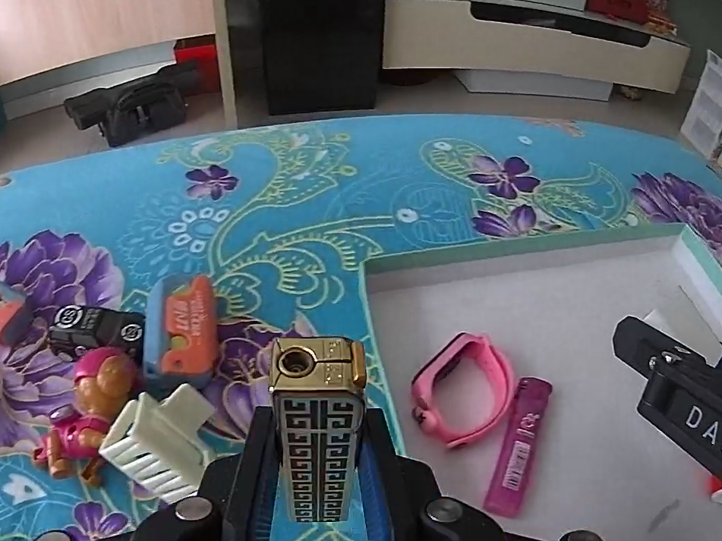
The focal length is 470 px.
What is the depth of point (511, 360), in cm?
25.8
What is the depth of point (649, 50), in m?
1.202
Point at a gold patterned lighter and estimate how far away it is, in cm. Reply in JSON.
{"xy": [319, 378], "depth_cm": 9.4}
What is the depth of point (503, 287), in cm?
29.4
